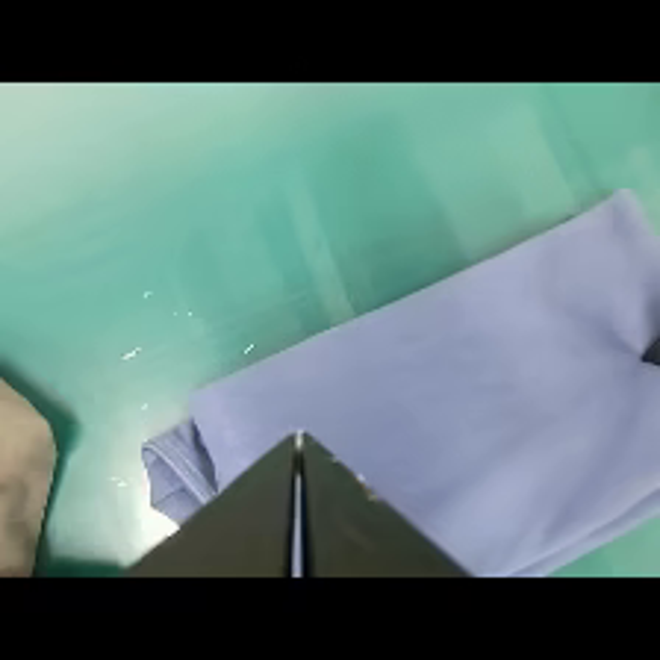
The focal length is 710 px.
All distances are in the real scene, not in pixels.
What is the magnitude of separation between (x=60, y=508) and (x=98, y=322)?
0.399 ft

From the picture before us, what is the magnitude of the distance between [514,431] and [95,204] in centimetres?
31.6

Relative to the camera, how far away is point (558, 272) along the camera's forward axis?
460mm

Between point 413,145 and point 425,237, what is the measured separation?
0.07 meters

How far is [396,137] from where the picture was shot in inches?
19.17

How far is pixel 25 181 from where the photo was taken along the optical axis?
49.3 cm

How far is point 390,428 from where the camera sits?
43.4 cm

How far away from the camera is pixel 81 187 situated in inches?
19.37

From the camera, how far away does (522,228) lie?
463mm

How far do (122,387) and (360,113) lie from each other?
9.82 inches

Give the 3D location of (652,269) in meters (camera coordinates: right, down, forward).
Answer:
(0.222, -0.046, 0.456)

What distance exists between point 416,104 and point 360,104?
0.128 ft

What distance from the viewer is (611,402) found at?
0.44 m

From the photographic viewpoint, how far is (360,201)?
0.48 metres

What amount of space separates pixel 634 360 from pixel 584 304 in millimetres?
47

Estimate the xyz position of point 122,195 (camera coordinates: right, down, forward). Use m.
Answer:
(-0.128, -0.101, 0.490)

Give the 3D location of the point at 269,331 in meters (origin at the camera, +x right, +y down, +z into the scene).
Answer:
(-0.025, -0.007, 0.463)

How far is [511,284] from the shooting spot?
45.7cm
